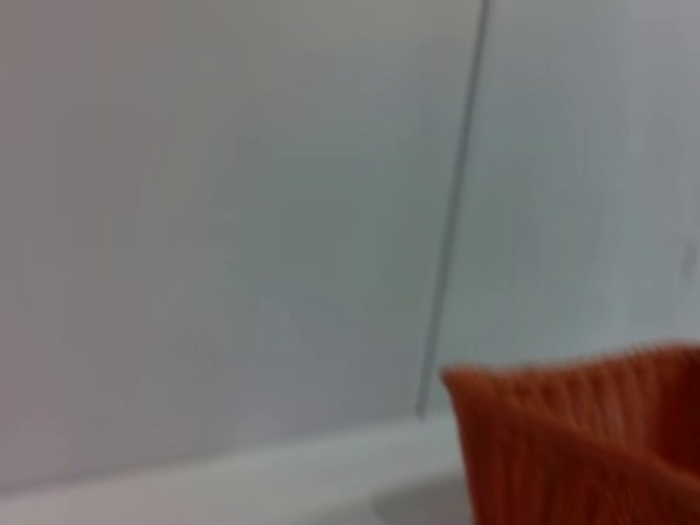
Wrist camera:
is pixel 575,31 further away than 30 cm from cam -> yes
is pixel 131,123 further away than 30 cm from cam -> yes
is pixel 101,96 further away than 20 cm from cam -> yes
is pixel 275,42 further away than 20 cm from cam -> yes
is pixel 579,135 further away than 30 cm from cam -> yes
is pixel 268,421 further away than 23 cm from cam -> yes
